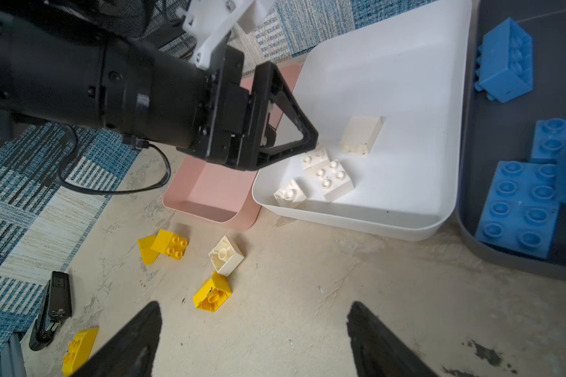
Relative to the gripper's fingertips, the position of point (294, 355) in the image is lower.
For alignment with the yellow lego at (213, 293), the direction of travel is left.
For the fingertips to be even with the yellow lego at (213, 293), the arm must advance 11.1 cm.
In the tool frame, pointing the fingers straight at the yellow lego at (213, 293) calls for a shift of 4.5 cm left and 12.0 cm down.
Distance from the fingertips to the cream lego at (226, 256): 17.5 cm.
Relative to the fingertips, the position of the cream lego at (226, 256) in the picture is higher.
